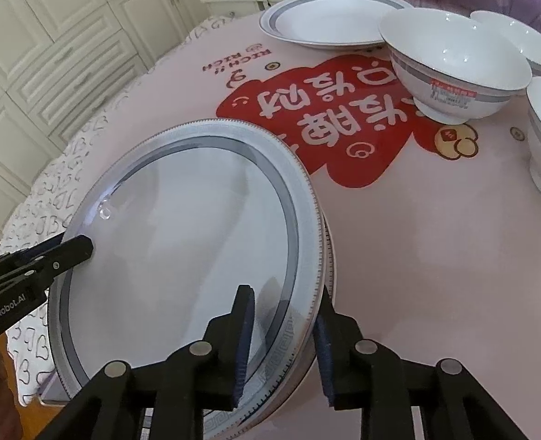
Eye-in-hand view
**Question:** hey which is further back, the point at 143,304 or the point at 123,4
**Answer:** The point at 123,4

**Question:** hey which is further back, the point at 161,39 or the point at 444,296
**Answer:** The point at 161,39

**Question:** hey which is further back, the point at 85,131 or the point at 427,17
**Answer:** The point at 85,131

**Question:** what is distance between the point at 161,39 and the point at 123,4
A rough figure will do.
**Answer:** 14 in

**Question:** Find the depth of the point at 365,106. A rough figure will do.
**Answer:** 9 in

